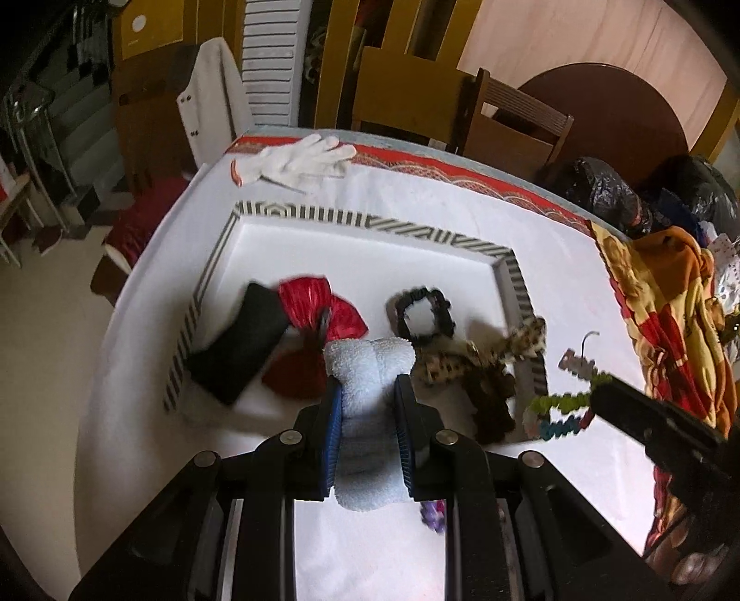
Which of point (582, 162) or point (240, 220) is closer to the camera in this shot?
point (240, 220)

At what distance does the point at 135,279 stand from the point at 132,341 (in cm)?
8.7

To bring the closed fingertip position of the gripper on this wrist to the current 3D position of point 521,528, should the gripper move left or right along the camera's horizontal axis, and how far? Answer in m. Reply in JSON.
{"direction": "right", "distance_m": 0.038}

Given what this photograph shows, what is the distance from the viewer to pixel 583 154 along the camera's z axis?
73.3cm

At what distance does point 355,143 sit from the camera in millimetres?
450

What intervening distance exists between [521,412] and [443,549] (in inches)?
6.13

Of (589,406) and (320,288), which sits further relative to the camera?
(320,288)

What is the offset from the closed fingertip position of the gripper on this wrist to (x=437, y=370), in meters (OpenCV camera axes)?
(0.054, 0.014, 0.091)

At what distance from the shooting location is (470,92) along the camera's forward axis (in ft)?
2.115

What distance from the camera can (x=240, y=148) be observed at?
0.384 meters

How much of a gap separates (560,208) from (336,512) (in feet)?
2.223

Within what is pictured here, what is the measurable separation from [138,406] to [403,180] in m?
0.449

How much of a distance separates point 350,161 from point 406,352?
0.381 metres

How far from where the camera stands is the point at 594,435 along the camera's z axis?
0.834 ft

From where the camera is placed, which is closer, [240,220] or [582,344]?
[240,220]

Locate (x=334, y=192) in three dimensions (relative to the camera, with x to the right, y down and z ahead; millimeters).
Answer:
(-50, -160, 360)

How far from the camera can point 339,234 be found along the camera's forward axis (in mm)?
314

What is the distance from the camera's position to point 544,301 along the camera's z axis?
1.122 ft

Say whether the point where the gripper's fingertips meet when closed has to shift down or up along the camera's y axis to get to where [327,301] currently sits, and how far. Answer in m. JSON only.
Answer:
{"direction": "up", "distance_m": 0.042}

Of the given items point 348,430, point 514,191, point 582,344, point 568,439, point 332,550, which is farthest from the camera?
point 514,191

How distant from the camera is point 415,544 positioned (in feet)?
0.580

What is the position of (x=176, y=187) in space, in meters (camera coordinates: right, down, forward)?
(-0.674, -0.430, 0.751)

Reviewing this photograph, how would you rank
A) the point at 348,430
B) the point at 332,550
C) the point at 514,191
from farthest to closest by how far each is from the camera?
the point at 514,191 > the point at 332,550 > the point at 348,430

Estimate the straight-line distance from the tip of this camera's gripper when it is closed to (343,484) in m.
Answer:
0.048

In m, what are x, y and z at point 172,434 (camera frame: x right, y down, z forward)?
(-0.169, 0.106, 0.181)

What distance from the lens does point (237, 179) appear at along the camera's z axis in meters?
0.334

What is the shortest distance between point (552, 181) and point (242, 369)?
1.084 metres
